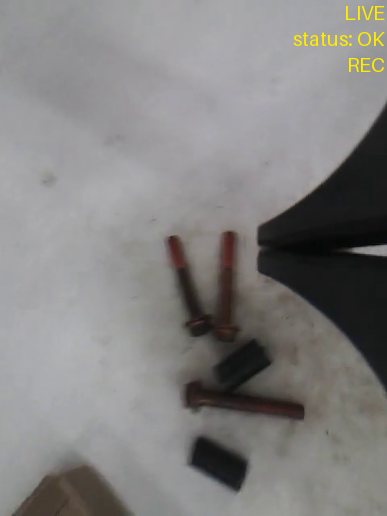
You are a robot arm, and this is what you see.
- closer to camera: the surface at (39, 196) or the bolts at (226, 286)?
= bolts at (226, 286)
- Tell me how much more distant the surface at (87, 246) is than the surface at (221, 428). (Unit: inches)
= 2.2
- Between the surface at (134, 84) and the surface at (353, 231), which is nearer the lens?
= surface at (353, 231)
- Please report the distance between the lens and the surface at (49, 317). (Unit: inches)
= 11.0
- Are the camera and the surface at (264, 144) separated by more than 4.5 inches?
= yes
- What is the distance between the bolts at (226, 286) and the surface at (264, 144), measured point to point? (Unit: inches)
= 4.0
